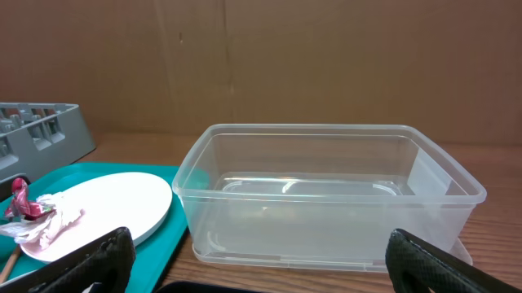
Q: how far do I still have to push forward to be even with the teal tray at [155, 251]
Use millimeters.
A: about 169 millimeters
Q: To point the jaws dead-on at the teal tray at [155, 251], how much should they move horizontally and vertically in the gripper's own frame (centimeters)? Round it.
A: 13 centimeters left, 18 centimeters down
